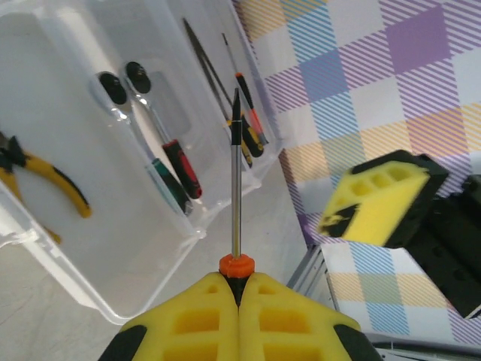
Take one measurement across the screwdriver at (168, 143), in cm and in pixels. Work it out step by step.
Real size ≈ 14.5 cm
Endpoints: (130, 63), (195, 199)
Size in the image = sqrt((195 - 130)^2 + (199 - 63)^2) = 151 px
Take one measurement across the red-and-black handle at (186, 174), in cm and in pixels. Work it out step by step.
Real size ≈ 6.4 cm
Endpoints: (169, 142), (198, 197)
Size in the image = sqrt((198 - 169)^2 + (197 - 142)^2) = 62 px
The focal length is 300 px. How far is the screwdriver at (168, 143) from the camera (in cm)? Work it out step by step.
Distance = focal length * real size / size in the image = 300 * 14.5 / 151 = 28.8 cm
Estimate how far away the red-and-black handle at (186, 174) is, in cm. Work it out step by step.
Distance = focal length * real size / size in the image = 300 * 6.4 / 62 = 31.0 cm
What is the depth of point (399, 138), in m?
0.59
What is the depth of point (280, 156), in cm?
74.1
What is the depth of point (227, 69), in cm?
34.9
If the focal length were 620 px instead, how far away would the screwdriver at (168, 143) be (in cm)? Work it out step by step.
Distance = focal length * real size / size in the image = 620 * 14.5 / 151 = 59.5 cm
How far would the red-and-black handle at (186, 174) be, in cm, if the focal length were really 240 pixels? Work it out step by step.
Distance = focal length * real size / size in the image = 240 * 6.4 / 62 = 24.8 cm
